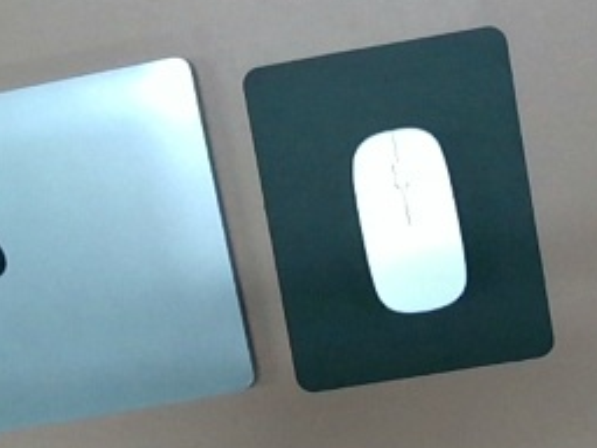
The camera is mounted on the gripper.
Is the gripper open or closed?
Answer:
Can't tell; no gripper is visible.
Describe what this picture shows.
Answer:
A white computer mouse rests on a dark green mouse pad next to a closed silver laptop on a brownish surface.
how far away is the point at (532,50) from the camera in this shot
In inches, please. A rough figure will do.
Answer:
I'd say 21 inches.
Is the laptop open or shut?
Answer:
The laptop is shut.
